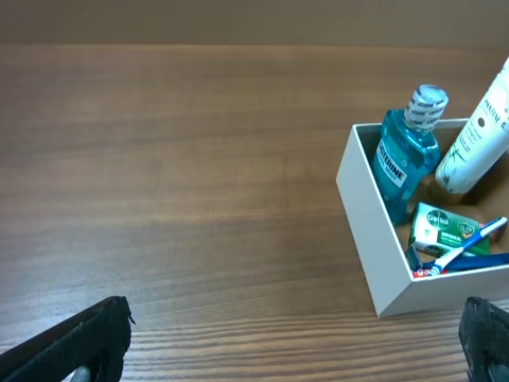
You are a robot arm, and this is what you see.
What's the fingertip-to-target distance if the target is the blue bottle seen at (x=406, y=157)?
0.279 meters

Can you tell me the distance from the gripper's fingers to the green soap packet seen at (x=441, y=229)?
0.350 meters

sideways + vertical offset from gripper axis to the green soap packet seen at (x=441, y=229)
right: 0.169 meters and down: 0.144 meters

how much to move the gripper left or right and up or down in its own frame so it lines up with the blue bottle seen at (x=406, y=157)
right: 0.109 meters and down: 0.048 meters

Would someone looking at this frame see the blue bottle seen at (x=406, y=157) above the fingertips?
yes

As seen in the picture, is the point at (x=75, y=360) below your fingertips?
yes

